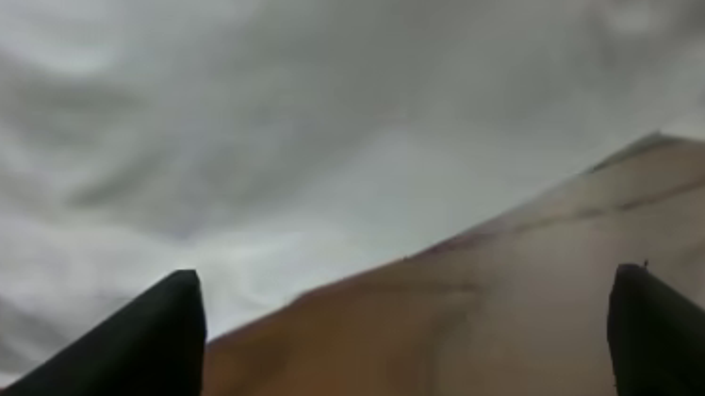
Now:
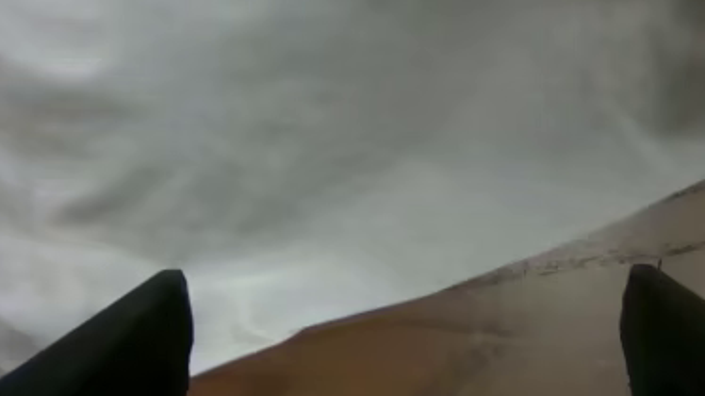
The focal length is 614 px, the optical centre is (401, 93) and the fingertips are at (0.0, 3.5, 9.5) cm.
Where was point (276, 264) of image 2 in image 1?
[271, 235]
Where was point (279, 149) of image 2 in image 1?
[271, 130]
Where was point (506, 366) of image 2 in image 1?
[485, 322]
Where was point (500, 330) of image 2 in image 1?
[477, 286]
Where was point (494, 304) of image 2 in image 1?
[470, 260]
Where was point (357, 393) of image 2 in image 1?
[351, 351]
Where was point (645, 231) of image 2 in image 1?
[600, 189]
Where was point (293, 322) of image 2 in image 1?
[290, 289]
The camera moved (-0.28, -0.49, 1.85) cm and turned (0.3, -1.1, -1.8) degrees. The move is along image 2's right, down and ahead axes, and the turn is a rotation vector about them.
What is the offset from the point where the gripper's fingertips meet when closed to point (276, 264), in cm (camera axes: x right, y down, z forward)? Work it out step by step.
Same point in image 1: (271, 235)
Lens distortion: small
Without the rotation = (271, 235) rotated by (-0.3, 1.1, 1.8) degrees = (279, 234)
Disparity in y = 234 - 264 = -30 px
Pixels from centre = 234 - 93 = 141 px
Depth = (focal length * move down - pixels from centre * move ahead) / disparity = (614 * (-0.49) - 141 * 1.85) / (-30) = (-300.86 - 260.85) / (-30) = -561.71 / (-30) = 18.7 cm
Right of the camera = (x - centre x) * depth / focal length = (276 - 401) * 18.7 / 614 = -3.8 cm
Down from the camera = (y - centre y) * depth / focal length = (264 - 93) * 18.7 / 614 = 5.2 cm
From the fingertips = (right, down, depth) - fingertips = (-3.8, 5.2, 18.7) - (0.0, 3.5, 9.5) = (-3.8, 1.7, 9.2) cm
Between the fingers? no
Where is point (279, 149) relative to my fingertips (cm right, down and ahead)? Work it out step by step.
Same point in image 1: (271, 130)
Lens distortion: small
Without the rotation = (271, 130) rotated by (-0.3, 1.1, 1.8) degrees = (282, 129)
Disparity in y = 129 - 149 = -20 px
Pixels from centre = 129 - 93 = 36 px
Depth = (focal length * move down - pixels from centre * move ahead) / disparity = (614 * (-0.49) - 36 * 1.85) / (-20) = (-300.86 - 66.6) / (-20) = -367.46 / (-20) = 18.4 cm
Right of the camera = (x - centre x) * depth / focal length = (279 - 401) * 18.4 / 614 = -3.7 cm
Down from the camera = (y - centre y) * depth / focal length = (149 - 93) * 18.4 / 614 = 1.7 cm
From the fingertips = (right, down, depth) - fingertips = (-3.7, 1.7, 18.4) - (0.0, 3.5, 9.5) = (-3.7, -1.8, 8.9) cm
Between the fingers? no
